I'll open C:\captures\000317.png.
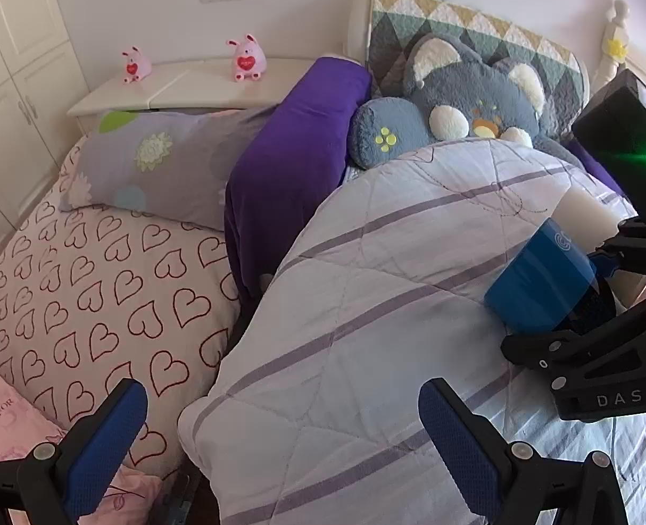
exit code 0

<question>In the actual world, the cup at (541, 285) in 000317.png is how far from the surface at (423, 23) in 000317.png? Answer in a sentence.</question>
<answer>The surface at (423, 23) in 000317.png lies at a distance from the cup at (541, 285) in 000317.png of about 87.7 cm.</answer>
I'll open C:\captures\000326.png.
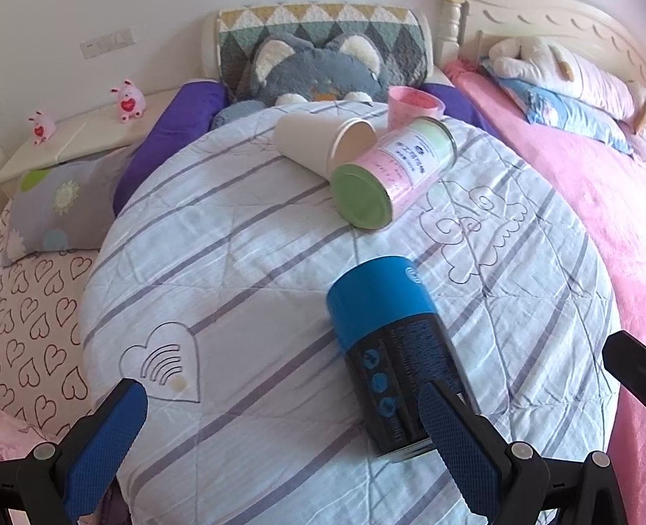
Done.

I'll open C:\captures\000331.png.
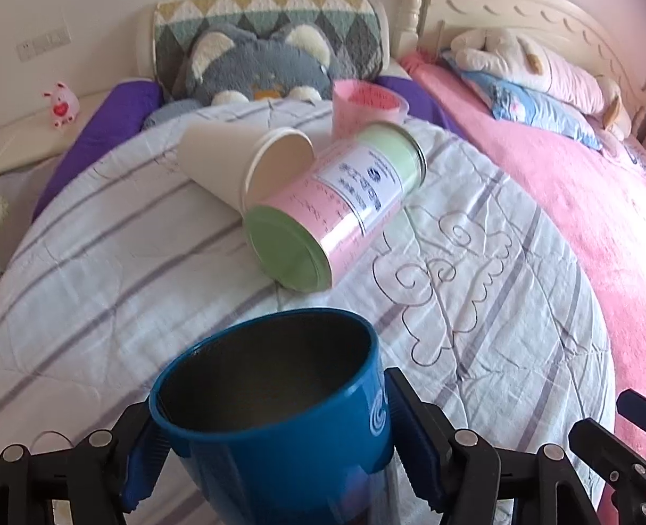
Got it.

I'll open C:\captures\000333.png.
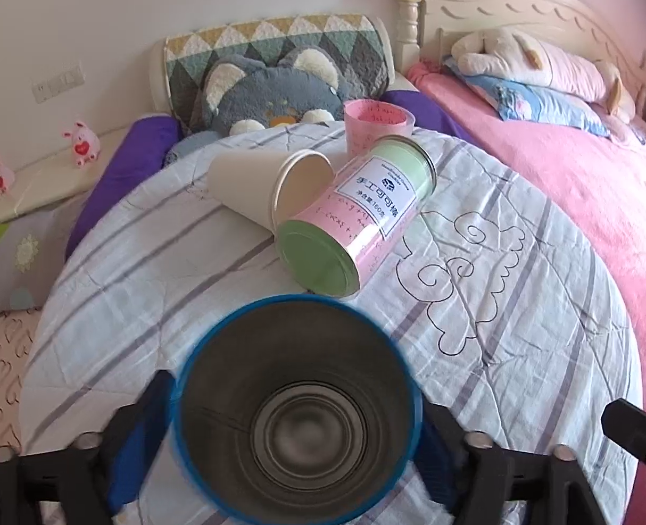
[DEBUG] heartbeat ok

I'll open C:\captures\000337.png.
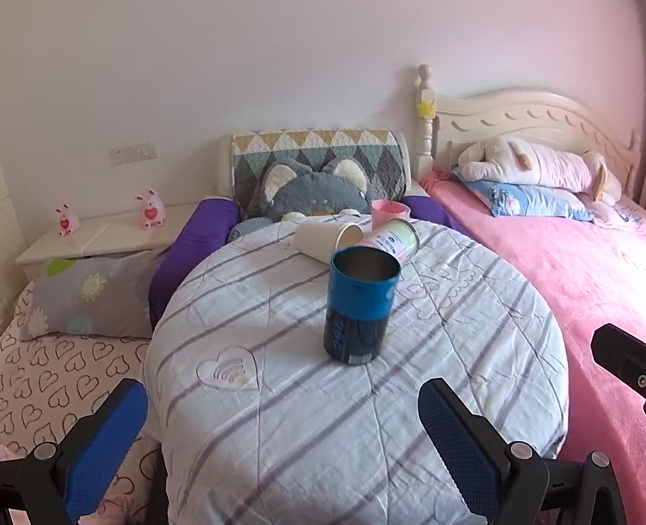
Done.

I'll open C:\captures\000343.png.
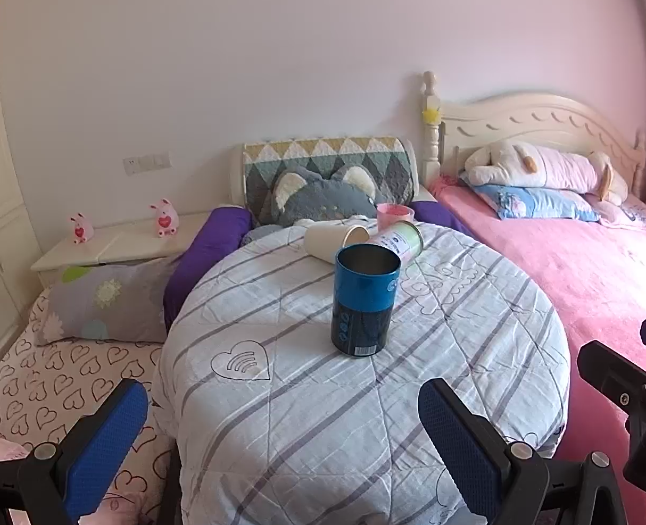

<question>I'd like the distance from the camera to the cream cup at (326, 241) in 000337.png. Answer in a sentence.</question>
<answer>Seen from the camera, the cream cup at (326, 241) in 000337.png lies at a depth of 47.0 cm.</answer>
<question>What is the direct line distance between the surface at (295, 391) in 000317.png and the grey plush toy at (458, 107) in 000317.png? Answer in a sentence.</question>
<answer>distance from the surface at (295, 391) in 000317.png to the grey plush toy at (458, 107) in 000317.png is roughly 76.1 cm</answer>
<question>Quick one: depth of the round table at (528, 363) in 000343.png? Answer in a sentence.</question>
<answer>From the lens, the round table at (528, 363) in 000343.png is about 32.0 cm away.</answer>
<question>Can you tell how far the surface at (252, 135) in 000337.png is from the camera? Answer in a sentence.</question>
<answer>From where the picture was taken, the surface at (252, 135) in 000337.png is about 124.6 cm away.</answer>
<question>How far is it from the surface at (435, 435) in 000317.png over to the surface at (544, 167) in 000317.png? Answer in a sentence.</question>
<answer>The 3D distance between the surface at (435, 435) in 000317.png and the surface at (544, 167) in 000317.png comes to 33.0 cm.</answer>
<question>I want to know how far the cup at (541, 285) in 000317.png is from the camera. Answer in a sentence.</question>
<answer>The cup at (541, 285) in 000317.png has a depth from the camera of 14.0 cm.</answer>
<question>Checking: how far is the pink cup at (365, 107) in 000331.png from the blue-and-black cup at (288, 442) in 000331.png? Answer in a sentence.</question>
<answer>The distance of the pink cup at (365, 107) in 000331.png from the blue-and-black cup at (288, 442) in 000331.png is about 24.9 cm.</answer>
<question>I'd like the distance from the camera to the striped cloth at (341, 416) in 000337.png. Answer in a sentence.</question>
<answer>The striped cloth at (341, 416) in 000337.png appears at a camera distance of 27.7 cm.</answer>
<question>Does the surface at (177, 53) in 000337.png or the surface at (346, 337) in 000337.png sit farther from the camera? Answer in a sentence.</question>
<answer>Of the surface at (177, 53) in 000337.png and the surface at (346, 337) in 000337.png, the one sitting further away is the surface at (177, 53) in 000337.png.</answer>
